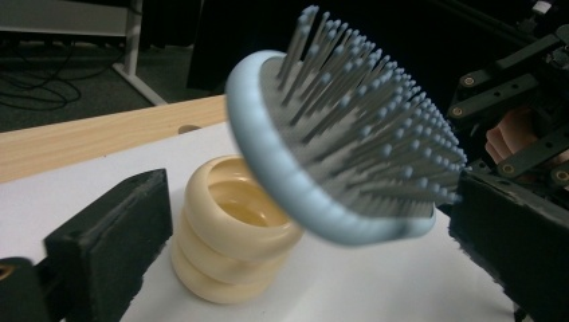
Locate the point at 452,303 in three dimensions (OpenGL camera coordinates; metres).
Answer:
(0.213, -0.180, -0.365)

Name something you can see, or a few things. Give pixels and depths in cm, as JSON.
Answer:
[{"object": "cup", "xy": [228, 235], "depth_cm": 20.2}]

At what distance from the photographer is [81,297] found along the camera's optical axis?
0.06 meters

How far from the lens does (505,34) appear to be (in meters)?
0.96

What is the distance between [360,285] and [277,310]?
0.369ft

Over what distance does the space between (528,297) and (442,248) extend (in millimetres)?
417

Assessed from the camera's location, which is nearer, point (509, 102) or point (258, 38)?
point (509, 102)

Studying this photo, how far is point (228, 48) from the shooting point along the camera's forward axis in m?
1.48

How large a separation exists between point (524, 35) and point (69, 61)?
2.08 metres

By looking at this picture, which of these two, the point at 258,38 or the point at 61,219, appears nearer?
the point at 61,219

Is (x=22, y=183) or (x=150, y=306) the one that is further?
(x=22, y=183)

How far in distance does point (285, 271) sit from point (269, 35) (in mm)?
1316

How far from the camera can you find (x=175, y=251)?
249 millimetres

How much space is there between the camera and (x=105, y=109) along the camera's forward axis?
141.8cm

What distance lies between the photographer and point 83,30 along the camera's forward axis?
1.38m

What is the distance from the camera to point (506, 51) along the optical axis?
38.67 inches

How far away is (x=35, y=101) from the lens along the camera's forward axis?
1.28 m

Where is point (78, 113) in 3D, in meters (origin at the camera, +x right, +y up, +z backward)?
(-0.946, 0.220, -1.327)
